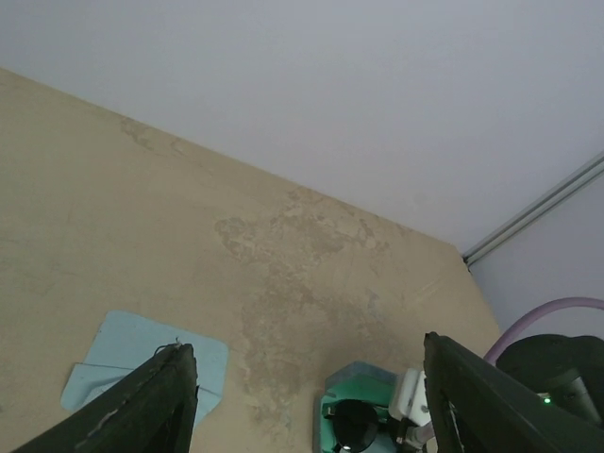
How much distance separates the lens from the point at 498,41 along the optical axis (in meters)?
0.560

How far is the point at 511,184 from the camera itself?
0.812 m

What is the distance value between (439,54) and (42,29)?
0.551 m

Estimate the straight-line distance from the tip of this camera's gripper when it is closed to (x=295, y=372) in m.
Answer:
0.379

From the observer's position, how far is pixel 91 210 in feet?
1.415

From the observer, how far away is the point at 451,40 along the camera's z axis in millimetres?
547

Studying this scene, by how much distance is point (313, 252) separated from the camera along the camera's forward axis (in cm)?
61.4

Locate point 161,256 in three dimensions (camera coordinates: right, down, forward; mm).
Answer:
(-171, 34, 446)

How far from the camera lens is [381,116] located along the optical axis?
24.99 inches

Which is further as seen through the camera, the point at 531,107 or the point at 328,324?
the point at 531,107

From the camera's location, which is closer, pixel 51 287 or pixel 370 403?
pixel 51 287

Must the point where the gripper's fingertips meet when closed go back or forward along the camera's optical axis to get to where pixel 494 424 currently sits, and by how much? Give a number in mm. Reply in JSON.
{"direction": "back", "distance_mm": 33}

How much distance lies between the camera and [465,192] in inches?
31.90

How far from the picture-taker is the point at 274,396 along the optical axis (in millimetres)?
410

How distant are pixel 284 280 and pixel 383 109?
33.4 cm

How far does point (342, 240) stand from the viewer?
684 millimetres

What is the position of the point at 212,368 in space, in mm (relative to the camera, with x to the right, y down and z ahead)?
(-96, 150, 391)

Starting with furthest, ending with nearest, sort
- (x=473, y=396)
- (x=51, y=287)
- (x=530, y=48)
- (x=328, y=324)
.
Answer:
(x=530, y=48), (x=328, y=324), (x=51, y=287), (x=473, y=396)

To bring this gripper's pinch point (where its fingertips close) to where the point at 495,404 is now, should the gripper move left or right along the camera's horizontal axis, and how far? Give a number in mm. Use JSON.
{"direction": "right", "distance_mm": 31}

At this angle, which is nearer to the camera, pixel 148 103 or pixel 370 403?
pixel 370 403

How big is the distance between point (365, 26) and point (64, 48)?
0.411 m

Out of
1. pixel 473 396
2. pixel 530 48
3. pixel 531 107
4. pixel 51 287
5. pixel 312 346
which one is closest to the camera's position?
pixel 473 396

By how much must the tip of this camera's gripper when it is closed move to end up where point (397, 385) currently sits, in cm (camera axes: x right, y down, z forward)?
(8.2, 10.5, 22.7)

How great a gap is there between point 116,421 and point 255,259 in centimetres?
47.2

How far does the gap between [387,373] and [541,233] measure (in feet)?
2.165

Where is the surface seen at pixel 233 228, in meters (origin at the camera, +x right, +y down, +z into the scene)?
(-0.103, 0.002, 0.544)

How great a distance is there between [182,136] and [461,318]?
2.082 ft
